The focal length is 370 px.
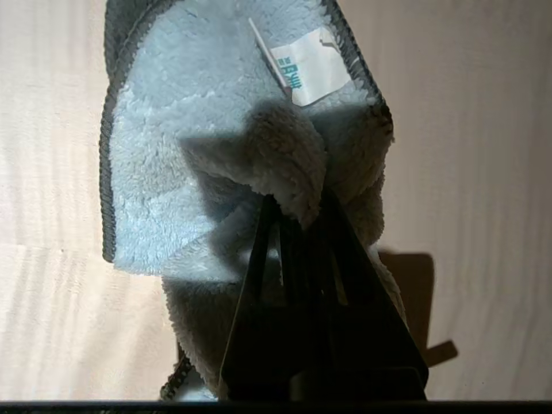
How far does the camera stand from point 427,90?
0.183 m

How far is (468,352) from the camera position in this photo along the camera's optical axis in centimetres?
19.6

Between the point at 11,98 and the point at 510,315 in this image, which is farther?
the point at 510,315

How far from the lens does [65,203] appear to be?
16.5 centimetres

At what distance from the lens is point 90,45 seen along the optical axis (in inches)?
6.38

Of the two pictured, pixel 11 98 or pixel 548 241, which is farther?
pixel 548 241

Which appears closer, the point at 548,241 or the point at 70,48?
the point at 70,48

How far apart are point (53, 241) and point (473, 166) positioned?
0.204 metres

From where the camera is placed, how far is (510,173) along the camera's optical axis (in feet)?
0.628

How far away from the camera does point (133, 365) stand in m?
0.174

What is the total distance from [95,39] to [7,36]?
1.42 inches

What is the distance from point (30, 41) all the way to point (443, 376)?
9.99 inches

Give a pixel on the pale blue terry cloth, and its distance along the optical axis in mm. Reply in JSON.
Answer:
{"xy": [179, 150], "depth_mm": 145}

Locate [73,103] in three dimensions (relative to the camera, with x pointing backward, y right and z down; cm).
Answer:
(-16.3, -8.9, -4.5)

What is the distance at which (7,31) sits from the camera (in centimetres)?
15.8

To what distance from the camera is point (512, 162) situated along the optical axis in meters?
0.191

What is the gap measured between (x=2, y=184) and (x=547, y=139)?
0.863 ft

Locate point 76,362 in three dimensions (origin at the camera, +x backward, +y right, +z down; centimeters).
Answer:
(-17.1, -9.2, 7.2)

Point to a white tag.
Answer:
(313, 71)
